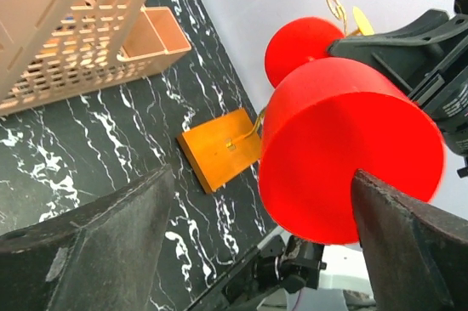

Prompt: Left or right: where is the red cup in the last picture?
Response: right

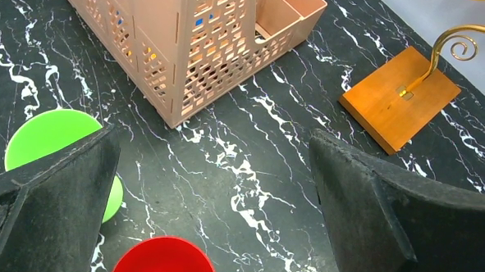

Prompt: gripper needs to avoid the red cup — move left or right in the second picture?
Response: right

